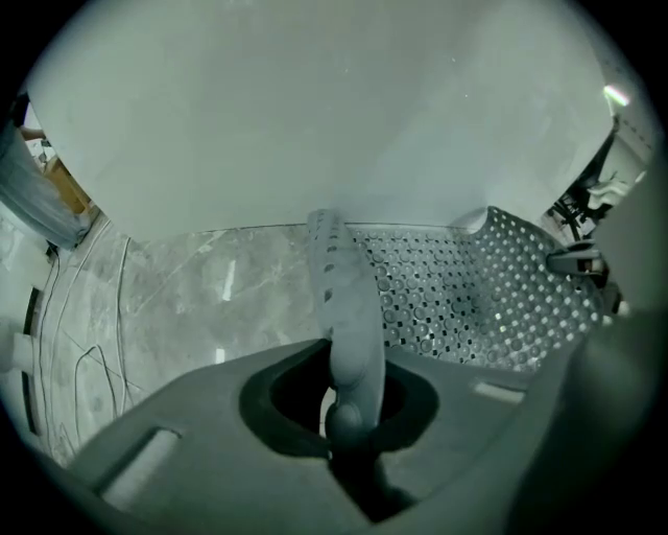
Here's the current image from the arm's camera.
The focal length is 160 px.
In this photo, of the point at (456, 275) and the point at (304, 139), the one closer to the camera is the point at (304, 139).
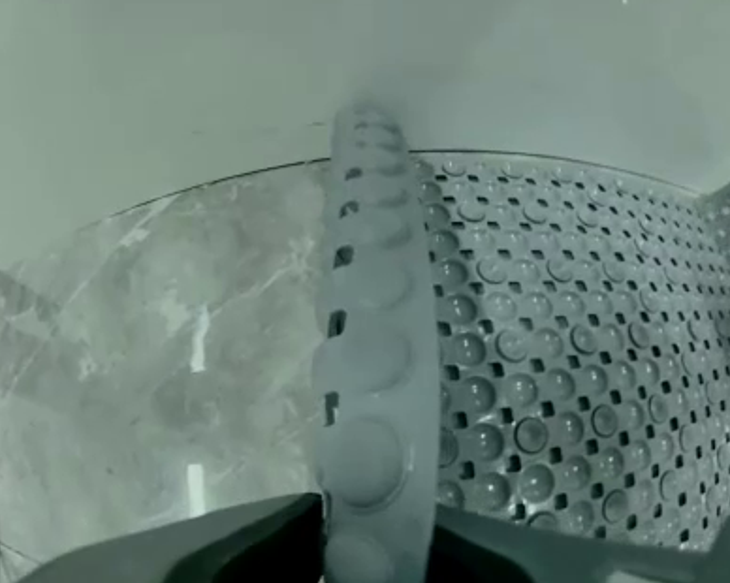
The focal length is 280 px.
In this photo, of the point at (202, 170) and the point at (164, 315), the one closer to the camera is the point at (164, 315).
